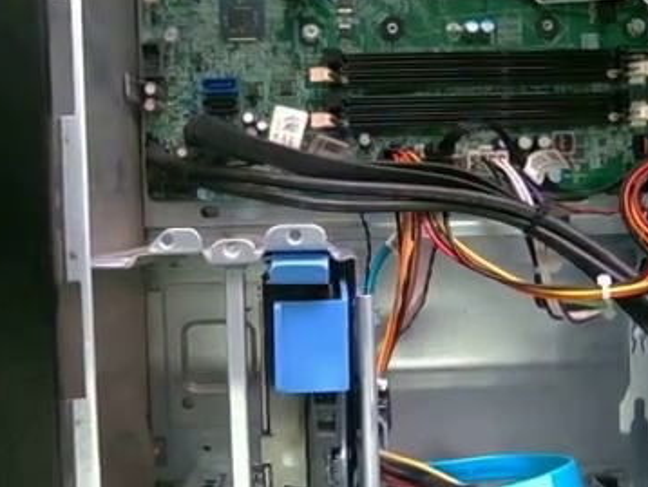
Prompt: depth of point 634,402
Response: Roughly 12 in

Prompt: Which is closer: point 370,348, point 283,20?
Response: Point 370,348

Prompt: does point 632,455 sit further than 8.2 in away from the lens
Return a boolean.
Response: True

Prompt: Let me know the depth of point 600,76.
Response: Roughly 13 in

